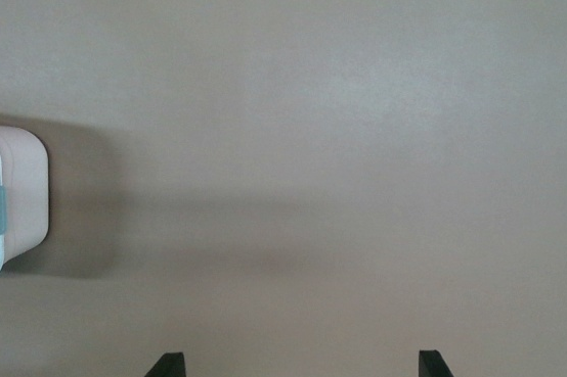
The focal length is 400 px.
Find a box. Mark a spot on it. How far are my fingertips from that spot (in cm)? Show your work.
Where the fingertips would meet: pixel (302, 358), depth ≈ 16.4 cm
Box: pixel (23, 153), depth ≈ 55.5 cm
Forward = object depth − fingertip depth = 55.5 − 16.4 = 39.1 cm
Right of the fingertips ≈ -42.2 cm
Down from the fingertips ≈ -14.5 cm
Distance = √(forward² + right² + down²) = √(39.1² + (-42.2)² + (-14.5)²) = 59.3 cm
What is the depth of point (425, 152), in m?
0.633
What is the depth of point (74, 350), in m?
0.698
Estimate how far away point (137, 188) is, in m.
0.642
